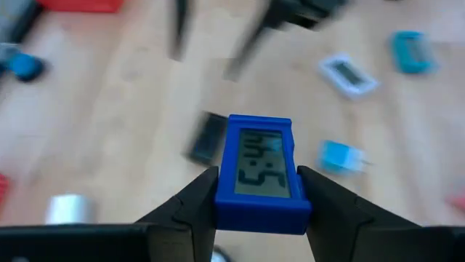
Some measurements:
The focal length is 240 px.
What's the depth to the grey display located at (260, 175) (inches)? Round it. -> Roughly 4 inches.
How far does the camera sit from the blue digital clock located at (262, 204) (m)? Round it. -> Roughly 0.08 metres.
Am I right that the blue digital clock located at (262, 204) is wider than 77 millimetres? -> No.
